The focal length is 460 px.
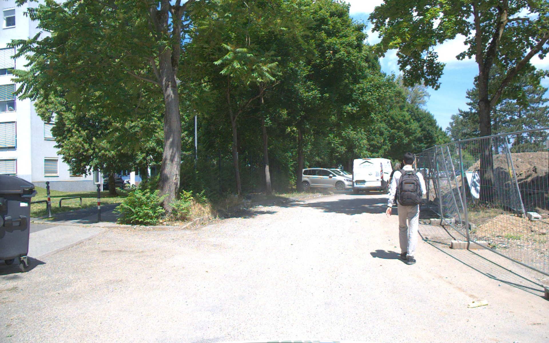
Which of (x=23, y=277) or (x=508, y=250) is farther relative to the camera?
(x=508, y=250)

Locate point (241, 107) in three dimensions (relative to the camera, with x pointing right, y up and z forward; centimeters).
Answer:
(-171, 267, 2097)

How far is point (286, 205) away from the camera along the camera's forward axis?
19.1 metres

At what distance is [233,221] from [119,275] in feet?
21.8

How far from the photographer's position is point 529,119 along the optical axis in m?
63.9

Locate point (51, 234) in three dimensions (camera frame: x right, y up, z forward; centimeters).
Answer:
(-553, -152, 1125)

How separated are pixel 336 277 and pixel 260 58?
24.5ft

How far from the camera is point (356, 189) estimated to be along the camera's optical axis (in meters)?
26.4

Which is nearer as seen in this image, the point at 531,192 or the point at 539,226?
the point at 539,226

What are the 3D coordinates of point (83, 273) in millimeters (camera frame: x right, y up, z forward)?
(-2956, -1513, 6982)

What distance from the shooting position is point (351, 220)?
44.4 ft

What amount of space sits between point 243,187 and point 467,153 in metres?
14.8

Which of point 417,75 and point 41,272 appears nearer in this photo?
point 41,272

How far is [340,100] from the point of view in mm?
25932

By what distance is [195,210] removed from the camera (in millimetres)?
12965

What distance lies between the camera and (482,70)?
533 inches

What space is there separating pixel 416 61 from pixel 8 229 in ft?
45.8

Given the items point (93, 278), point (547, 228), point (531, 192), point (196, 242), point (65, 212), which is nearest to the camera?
point (93, 278)

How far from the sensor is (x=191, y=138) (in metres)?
27.3

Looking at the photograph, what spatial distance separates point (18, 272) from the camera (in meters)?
7.15

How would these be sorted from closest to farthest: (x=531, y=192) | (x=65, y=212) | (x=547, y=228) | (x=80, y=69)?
(x=547, y=228)
(x=80, y=69)
(x=531, y=192)
(x=65, y=212)

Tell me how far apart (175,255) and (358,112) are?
782 inches

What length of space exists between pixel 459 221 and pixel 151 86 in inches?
412
